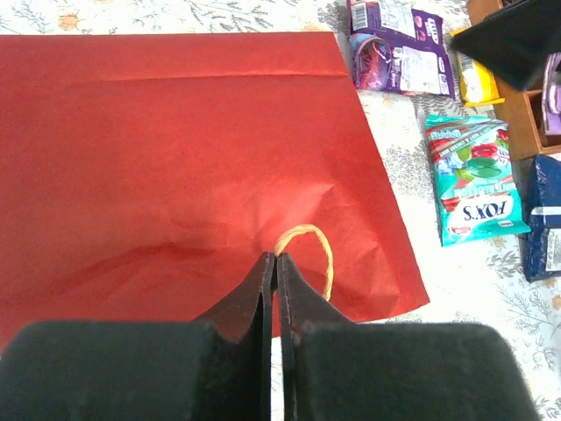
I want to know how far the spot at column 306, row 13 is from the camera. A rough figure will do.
~45 cm
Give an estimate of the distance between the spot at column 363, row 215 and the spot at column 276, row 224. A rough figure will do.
~7 cm
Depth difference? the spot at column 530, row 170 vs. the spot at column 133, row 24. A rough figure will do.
~10 cm
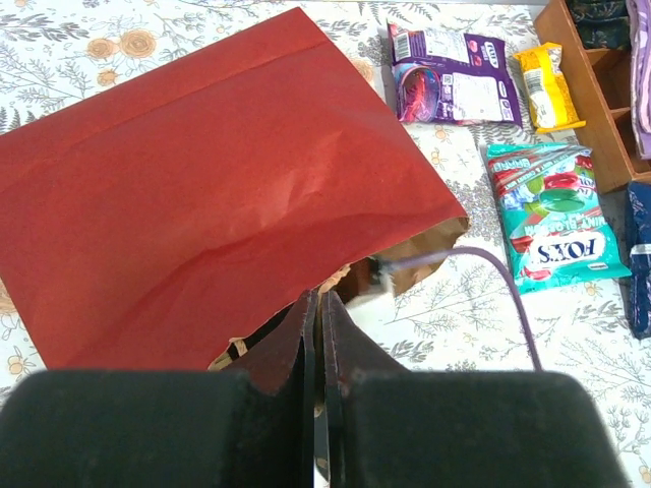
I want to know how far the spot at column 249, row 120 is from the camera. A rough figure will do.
~28 cm
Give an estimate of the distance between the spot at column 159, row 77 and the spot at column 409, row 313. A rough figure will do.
~32 cm
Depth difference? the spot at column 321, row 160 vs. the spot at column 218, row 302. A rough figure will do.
~4 cm
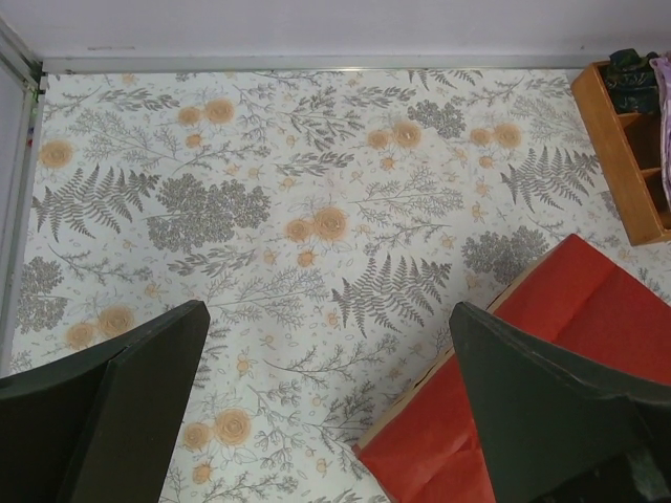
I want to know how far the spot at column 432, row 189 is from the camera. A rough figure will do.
~55 cm
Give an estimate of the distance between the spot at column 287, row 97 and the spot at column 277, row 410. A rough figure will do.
~41 cm
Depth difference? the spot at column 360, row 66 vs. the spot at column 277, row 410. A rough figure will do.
~13 cm
